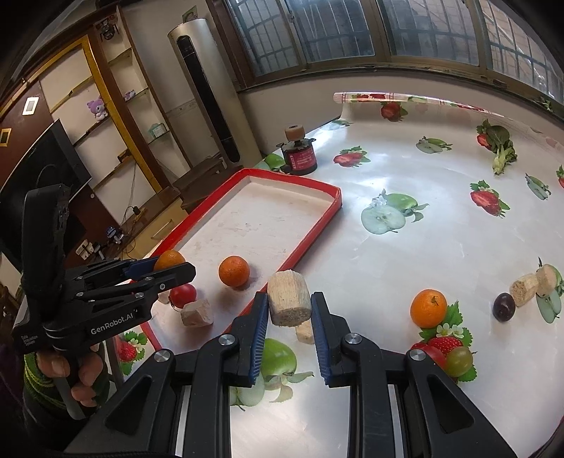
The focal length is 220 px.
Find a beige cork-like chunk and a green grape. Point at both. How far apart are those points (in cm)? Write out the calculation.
Beige cork-like chunk: pixel (288, 295), depth ~ 11.8 cm
Green grape: pixel (453, 369), depth ~ 11.3 cm
Gap in the image plane ~ 15.2 cm
Depth gap = 11.8 - 11.3 = 0.5 cm
Total distance = sqrt(gap in the image plane**2 + depth gap**2) = sqrt(15.2**2 + 0.5**2) = 15.2 cm
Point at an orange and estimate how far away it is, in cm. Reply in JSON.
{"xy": [427, 310], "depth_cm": 14.6}
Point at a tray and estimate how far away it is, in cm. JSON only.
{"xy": [263, 217], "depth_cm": 32.0}
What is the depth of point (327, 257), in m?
0.248
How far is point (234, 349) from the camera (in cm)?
7.6
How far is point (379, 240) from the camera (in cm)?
24.1
